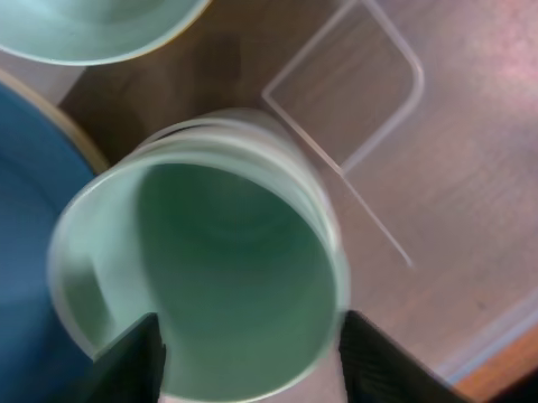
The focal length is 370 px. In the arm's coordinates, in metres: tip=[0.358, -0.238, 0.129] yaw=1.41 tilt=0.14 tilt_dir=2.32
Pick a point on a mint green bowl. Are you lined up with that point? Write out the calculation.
Mint green bowl: pixel (76, 33)
Going straight down, the gripper lands at: (234, 183)
Offset right in the picture ≈ -0.070 m
Offset up in the picture ≈ 0.080 m
Picture right, in the arm's axes = (cos(yaw), sin(yaw)) = (cos(1.41), sin(1.41)) = (0.160, 0.987)
Picture up, in the arm's axes = (-sin(yaw), cos(yaw)) = (-0.987, 0.160)
Move = offset right × picture right + offset up × picture up = -0.070 × (0.160, 0.987) + 0.080 × (-0.987, 0.160) = (-0.090, -0.056) m
New position = tip + move = (0.358, -0.238) + (-0.090, -0.056) = (0.268, -0.294) m
Length of the move = √((-0.090)² + (-0.056)²) = 0.106 m
Lined up (within 0.02 m)? 0.106 ≥ 0.02, so no
